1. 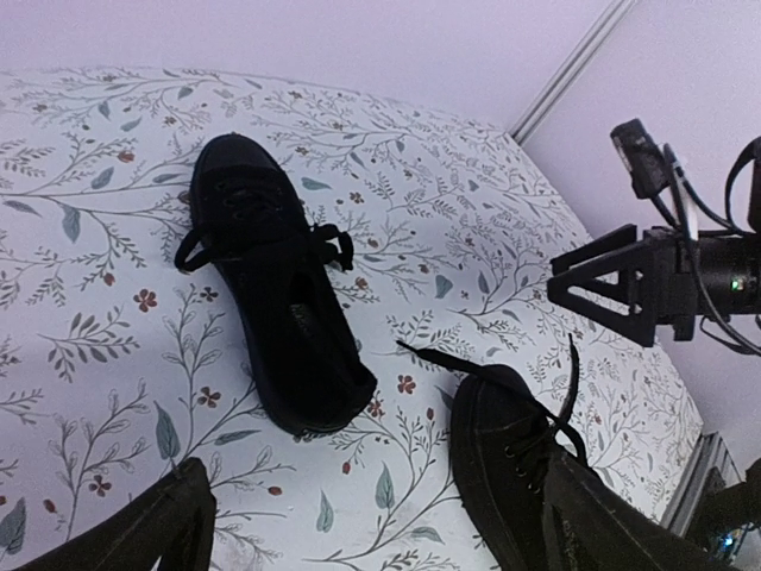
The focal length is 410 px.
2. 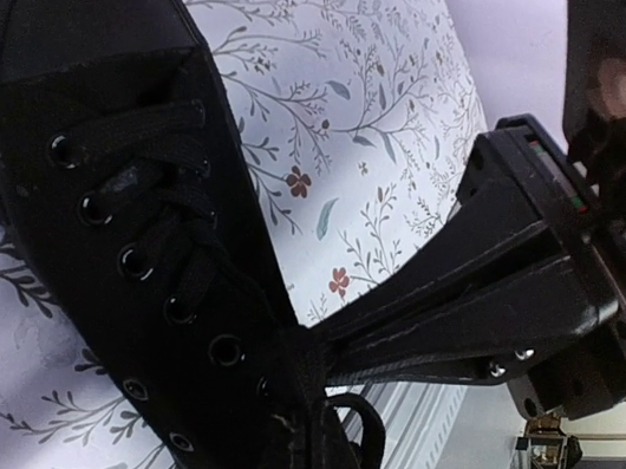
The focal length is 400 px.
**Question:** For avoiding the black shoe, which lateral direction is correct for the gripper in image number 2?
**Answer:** right

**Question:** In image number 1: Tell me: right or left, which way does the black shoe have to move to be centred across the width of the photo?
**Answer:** right

